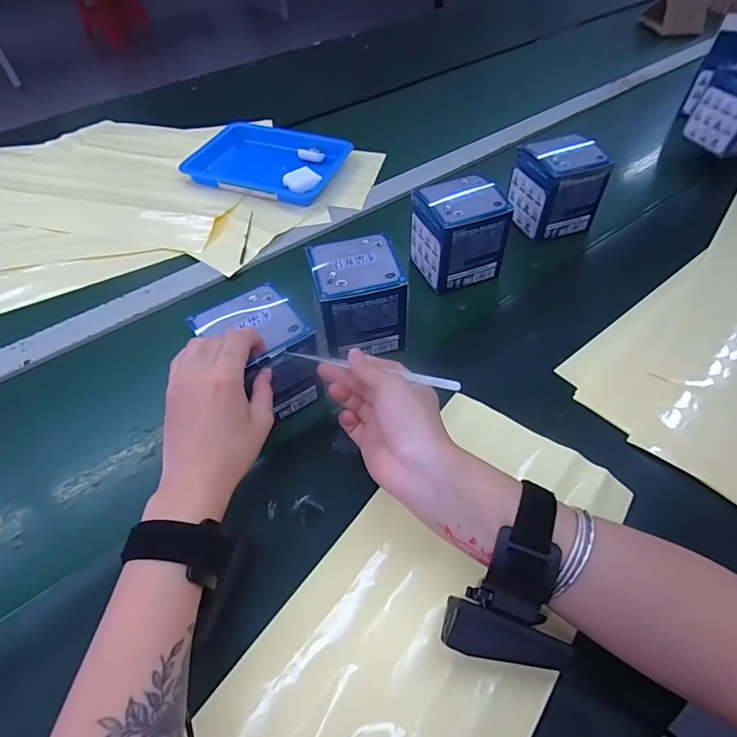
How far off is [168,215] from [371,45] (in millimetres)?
726

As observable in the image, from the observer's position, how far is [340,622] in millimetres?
303

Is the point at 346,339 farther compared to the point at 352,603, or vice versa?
the point at 346,339

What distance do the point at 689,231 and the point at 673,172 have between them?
8.60 inches

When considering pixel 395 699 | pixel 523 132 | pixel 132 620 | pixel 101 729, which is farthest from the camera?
pixel 523 132

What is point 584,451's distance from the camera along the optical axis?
1.212 feet

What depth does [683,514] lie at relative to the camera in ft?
1.102

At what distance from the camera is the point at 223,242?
570 mm

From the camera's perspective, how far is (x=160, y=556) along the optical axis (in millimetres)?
243

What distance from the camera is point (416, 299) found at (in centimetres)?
51.6

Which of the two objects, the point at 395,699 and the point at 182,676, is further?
the point at 395,699

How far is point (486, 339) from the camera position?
1.570 ft

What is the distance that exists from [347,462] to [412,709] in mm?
173

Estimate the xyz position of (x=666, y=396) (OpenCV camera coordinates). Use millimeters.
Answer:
(265, 25, 393)

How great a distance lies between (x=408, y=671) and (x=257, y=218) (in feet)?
1.757

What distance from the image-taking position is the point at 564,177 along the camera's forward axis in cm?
49.7

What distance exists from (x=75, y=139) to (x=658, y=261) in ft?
2.991

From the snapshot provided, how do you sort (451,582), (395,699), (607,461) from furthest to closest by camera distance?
(607,461), (451,582), (395,699)

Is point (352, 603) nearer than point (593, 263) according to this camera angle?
Yes

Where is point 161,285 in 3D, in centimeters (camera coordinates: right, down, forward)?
(-24.8, -10.0, 52.9)

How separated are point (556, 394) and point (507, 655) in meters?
0.232

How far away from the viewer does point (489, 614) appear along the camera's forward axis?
259 mm

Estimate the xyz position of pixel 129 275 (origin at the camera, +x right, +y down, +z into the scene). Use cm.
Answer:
(-30.2, -11.7, 55.6)
